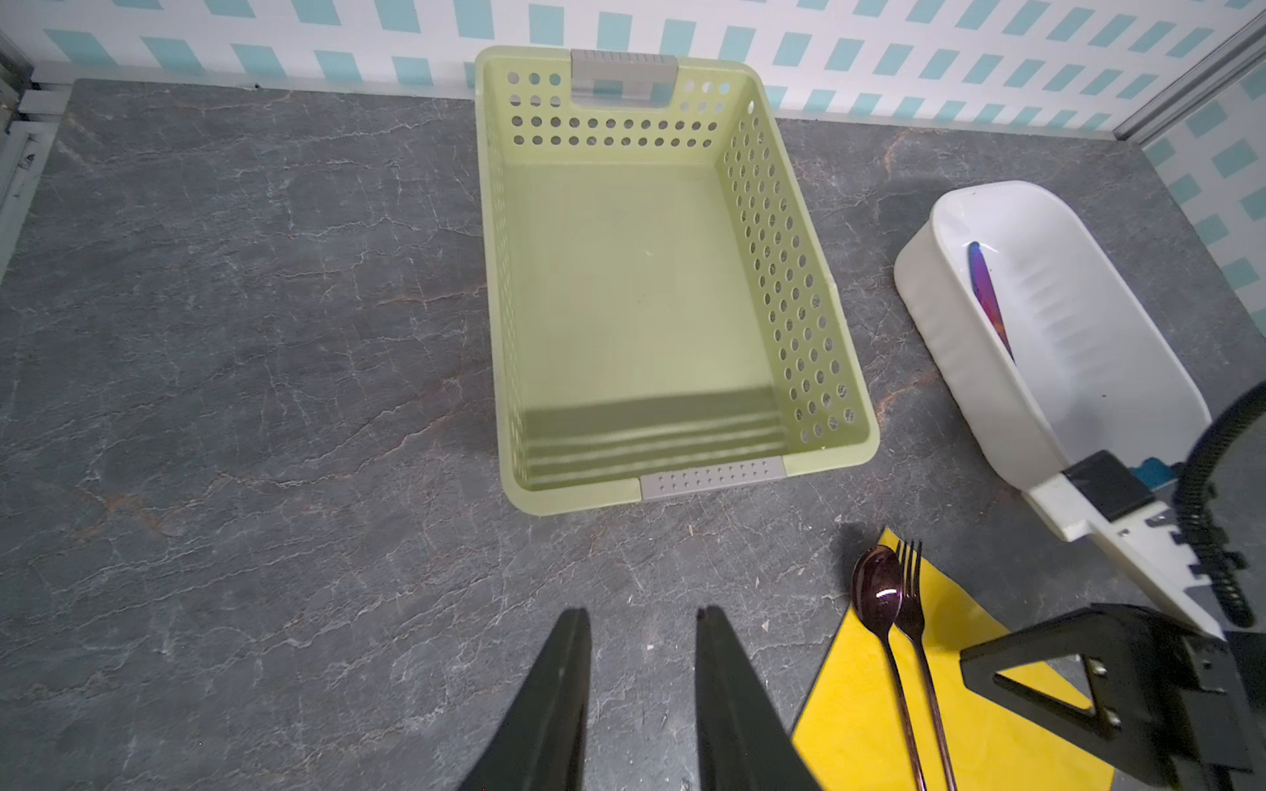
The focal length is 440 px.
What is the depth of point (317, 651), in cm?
24.0
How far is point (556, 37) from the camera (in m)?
0.399
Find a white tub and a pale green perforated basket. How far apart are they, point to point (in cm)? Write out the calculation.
White tub: at (1096, 388), depth ≈ 37.7 cm
Pale green perforated basket: at (679, 374), depth ≈ 33.3 cm
Difference across the image ≈ 36.0 cm
Depth difference = 37.7 - 33.3 = 4.4 cm
Total distance = sqrt(difference across the image^2 + depth difference^2) = sqrt(36.0^2 + 4.4^2) = 36.3 cm
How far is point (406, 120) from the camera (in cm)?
37.2
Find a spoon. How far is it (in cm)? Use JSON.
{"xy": [877, 572], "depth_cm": 29.4}
